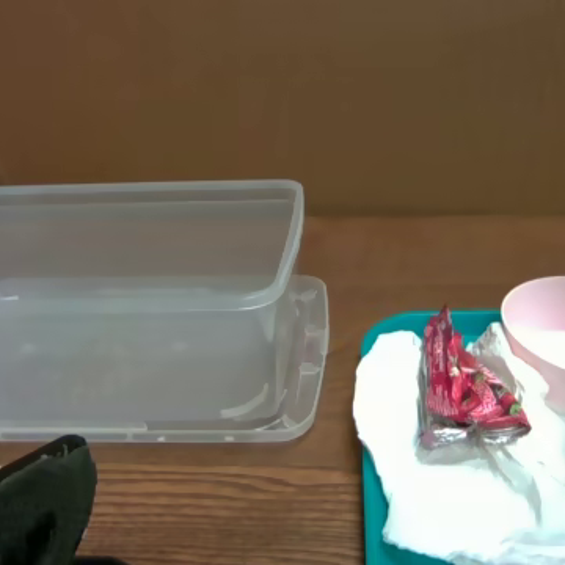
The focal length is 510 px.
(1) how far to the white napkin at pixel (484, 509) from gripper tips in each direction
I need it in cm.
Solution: 7.2 to the right, 14.1 down, 10.9 forward
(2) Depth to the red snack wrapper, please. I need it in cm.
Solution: 30.1
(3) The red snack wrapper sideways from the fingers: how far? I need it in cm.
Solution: 7.6 to the right
